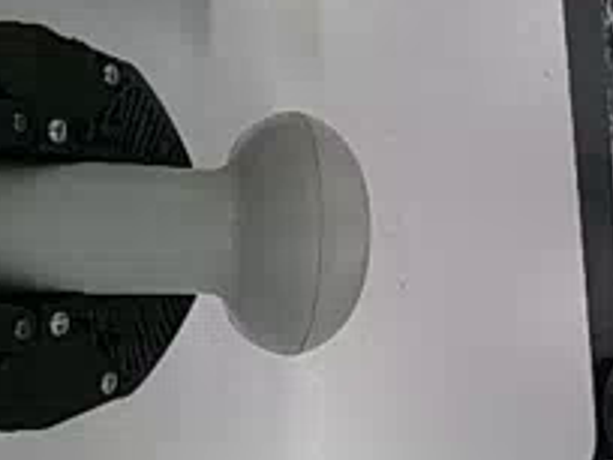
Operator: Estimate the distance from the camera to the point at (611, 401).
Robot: 2000 mm
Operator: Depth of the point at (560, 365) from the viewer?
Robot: 476 mm
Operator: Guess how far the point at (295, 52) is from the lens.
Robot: 330 mm
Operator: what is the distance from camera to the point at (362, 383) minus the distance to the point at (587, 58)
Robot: -1727 mm
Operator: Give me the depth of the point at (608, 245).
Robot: 2114 mm
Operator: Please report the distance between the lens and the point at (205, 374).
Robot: 292 mm
